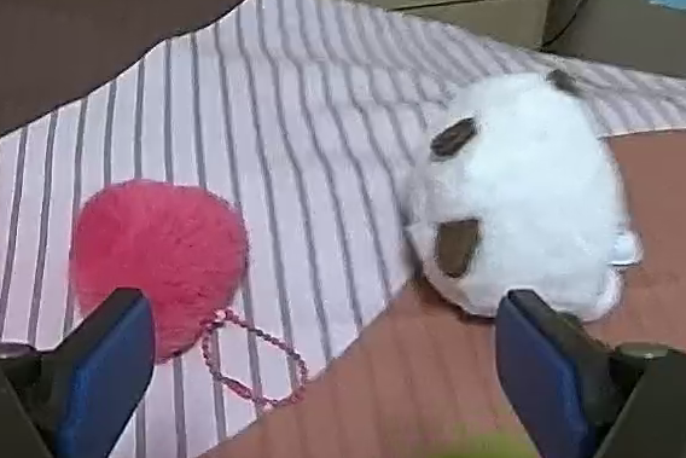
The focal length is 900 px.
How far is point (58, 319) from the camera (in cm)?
29.4
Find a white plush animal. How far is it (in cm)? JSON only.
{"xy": [510, 198], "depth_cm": 27.3}
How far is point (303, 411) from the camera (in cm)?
27.2
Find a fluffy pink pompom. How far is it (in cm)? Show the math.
Pixel: (174, 243)
Edges: (79, 214), (228, 302)
Apparent span = √((228 - 79)² + (302 - 214)²) = 173 px
Physical span ≈ 5.6 cm
Distance from the camera = focal length · physical span / apparent span = 900 · 5.6 / 173 = 29.1 cm
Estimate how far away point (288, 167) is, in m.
0.360
